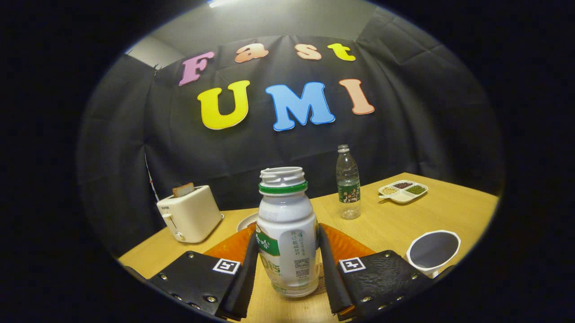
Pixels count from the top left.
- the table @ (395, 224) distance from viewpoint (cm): 25.3
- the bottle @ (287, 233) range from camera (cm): 9.5
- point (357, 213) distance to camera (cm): 33.5
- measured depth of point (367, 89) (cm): 72.6
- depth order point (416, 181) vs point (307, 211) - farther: point (416, 181)
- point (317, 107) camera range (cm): 69.4
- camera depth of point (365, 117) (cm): 72.6
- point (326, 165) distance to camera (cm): 70.2
